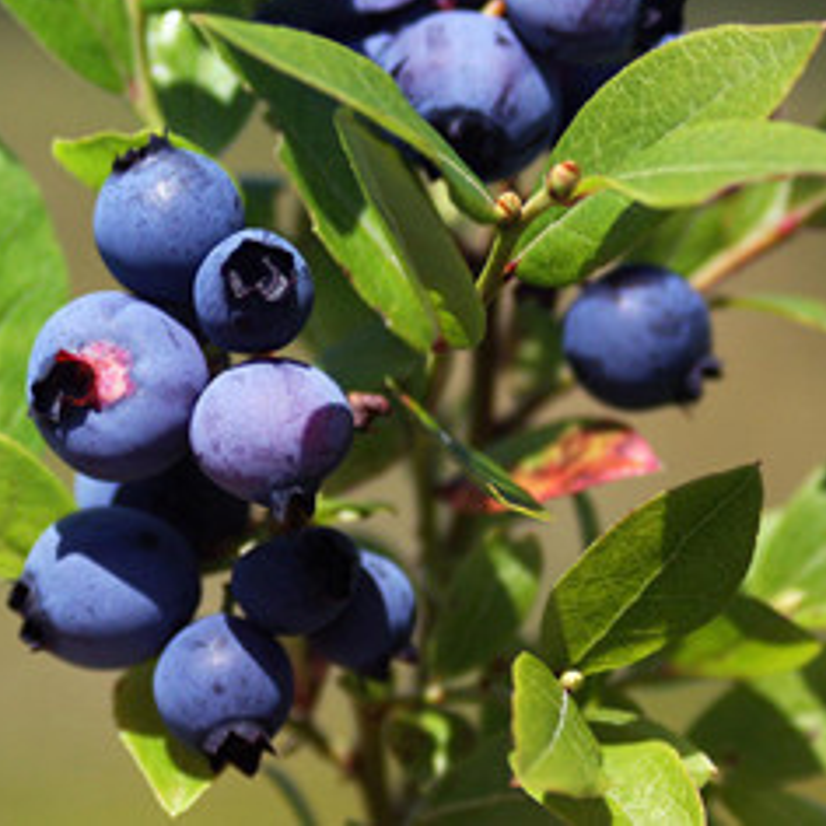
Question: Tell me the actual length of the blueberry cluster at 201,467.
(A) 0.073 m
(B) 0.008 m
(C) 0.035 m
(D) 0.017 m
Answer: C

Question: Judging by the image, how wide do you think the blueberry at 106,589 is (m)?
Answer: 0.010 m

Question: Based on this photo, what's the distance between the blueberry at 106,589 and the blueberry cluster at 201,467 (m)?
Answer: 0.009 m

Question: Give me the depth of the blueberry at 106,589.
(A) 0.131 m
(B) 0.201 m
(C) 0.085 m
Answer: A

